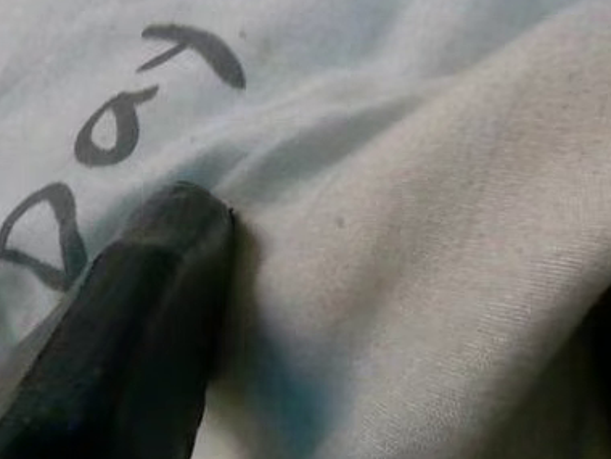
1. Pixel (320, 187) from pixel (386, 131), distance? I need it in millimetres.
distance from pixel (320, 187) to pixel (386, 131) is roughly 12 millimetres
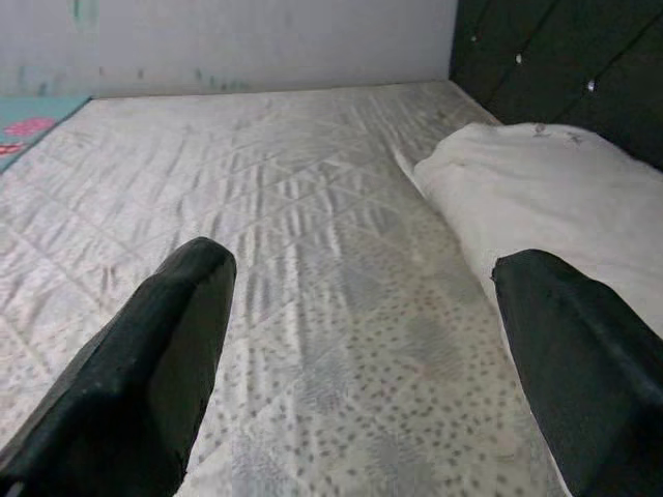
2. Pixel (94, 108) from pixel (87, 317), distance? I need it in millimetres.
distance from pixel (94, 108) to pixel (87, 317) is roughly 921 millimetres
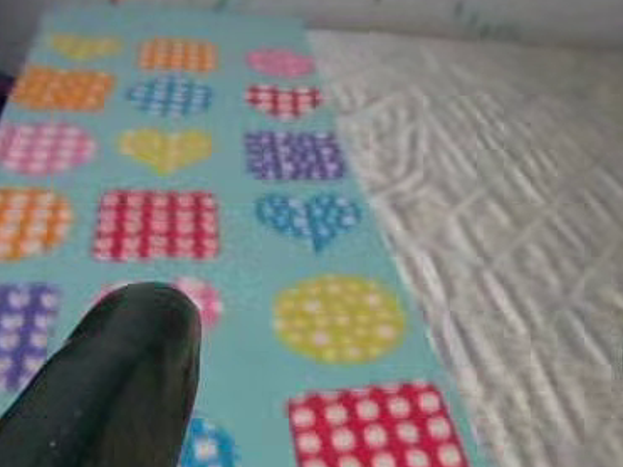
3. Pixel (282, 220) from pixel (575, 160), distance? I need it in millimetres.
distance from pixel (282, 220) to pixel (575, 160) is roughly 472 millimetres
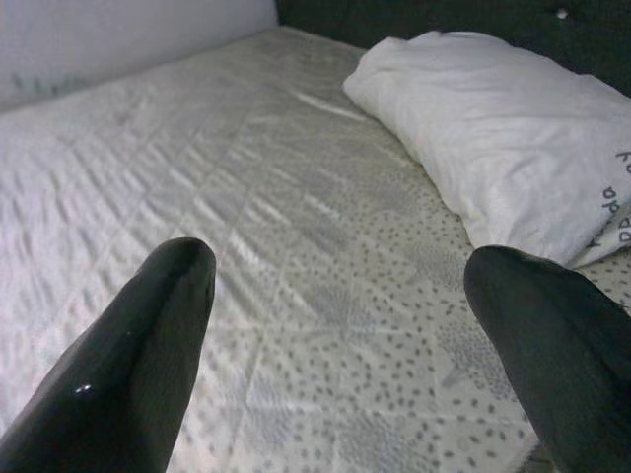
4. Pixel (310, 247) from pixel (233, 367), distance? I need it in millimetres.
distance from pixel (310, 247) to pixel (233, 367) is roughly 203 millimetres
